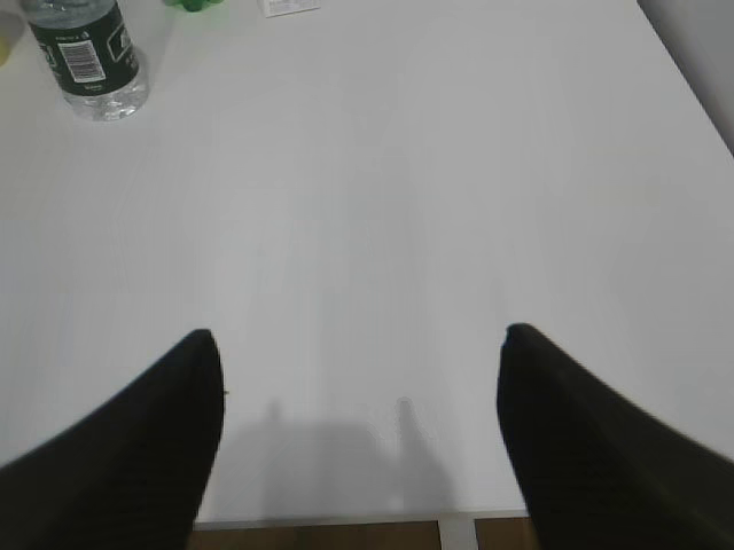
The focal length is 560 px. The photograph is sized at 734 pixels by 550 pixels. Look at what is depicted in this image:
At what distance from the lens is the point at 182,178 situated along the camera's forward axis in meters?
0.36

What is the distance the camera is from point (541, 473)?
99 millimetres

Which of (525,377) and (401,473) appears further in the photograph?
(401,473)

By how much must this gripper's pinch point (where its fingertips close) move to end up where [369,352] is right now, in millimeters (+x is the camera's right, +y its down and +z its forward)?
(1, 24, 162)

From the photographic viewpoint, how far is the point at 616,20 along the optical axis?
0.47 m

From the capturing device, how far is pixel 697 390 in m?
0.27

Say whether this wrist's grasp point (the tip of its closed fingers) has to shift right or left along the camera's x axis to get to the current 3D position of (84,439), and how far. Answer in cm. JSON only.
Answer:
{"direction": "left", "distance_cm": 3.8}

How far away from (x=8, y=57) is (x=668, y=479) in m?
0.51

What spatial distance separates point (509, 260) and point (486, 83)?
164mm

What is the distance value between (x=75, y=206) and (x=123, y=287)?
73mm

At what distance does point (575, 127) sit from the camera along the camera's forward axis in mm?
387

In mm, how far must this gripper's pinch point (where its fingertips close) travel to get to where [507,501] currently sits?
157

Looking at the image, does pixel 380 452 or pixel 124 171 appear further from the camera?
pixel 124 171

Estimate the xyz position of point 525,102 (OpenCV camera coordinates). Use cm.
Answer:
(11.2, -10.9, 40.4)

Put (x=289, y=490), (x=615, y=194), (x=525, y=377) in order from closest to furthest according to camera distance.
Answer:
(x=525, y=377)
(x=289, y=490)
(x=615, y=194)

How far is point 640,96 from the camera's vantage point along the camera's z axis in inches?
16.05

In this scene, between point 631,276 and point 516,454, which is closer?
point 516,454

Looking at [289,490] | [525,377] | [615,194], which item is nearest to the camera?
[525,377]

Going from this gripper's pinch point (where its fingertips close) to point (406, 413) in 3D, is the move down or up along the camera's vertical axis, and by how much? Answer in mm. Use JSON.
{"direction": "down", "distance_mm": 49}

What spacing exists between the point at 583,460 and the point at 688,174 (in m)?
0.34

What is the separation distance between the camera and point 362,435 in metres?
0.26

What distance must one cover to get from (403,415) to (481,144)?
7.71 inches

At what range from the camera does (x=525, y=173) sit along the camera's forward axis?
0.36m

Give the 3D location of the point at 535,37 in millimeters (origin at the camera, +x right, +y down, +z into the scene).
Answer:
(133, -174, 455)

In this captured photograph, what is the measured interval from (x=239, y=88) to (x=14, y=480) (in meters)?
0.38

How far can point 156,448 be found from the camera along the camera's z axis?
8.6cm

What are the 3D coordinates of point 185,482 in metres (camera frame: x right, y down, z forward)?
(-0.032, 0.040, 0.099)
